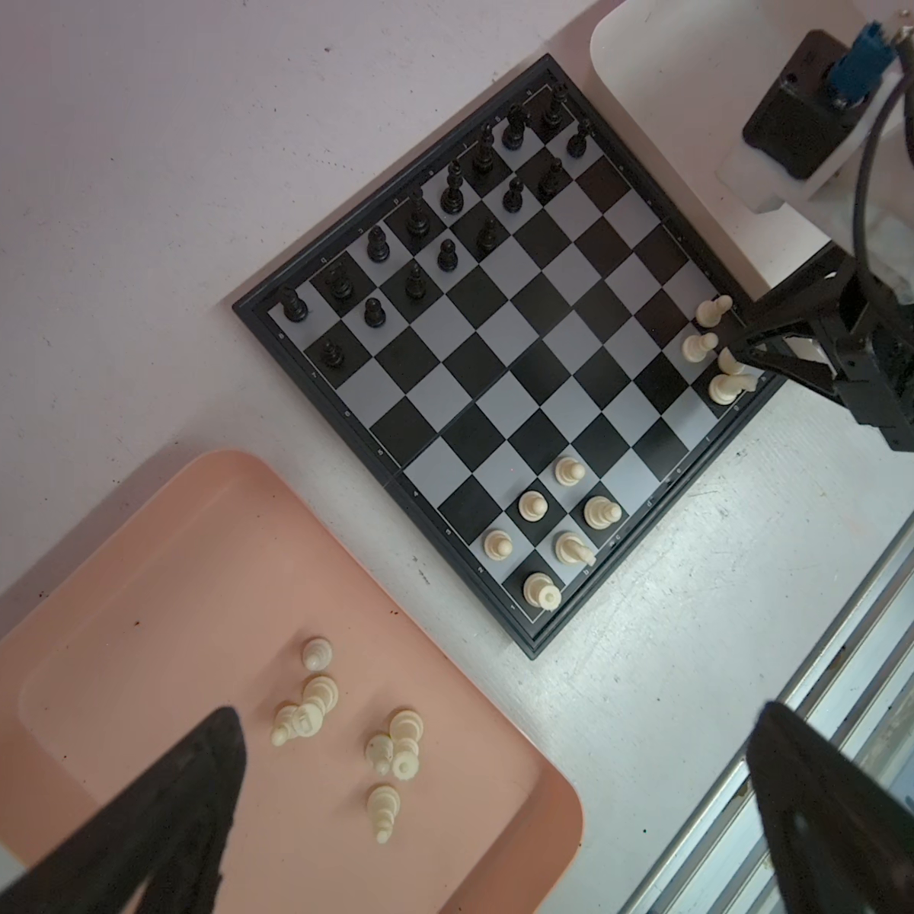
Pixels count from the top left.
If the pink tray located at (171, 633) slid sideways at a constant speed, which way, right or left, would get it out of the photo later? Format: JSON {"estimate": "right"}
If the frame stays fixed, which way must the picture move to put the pink tray located at (171, 633) in the centre, right or left? Format: JSON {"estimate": "right"}
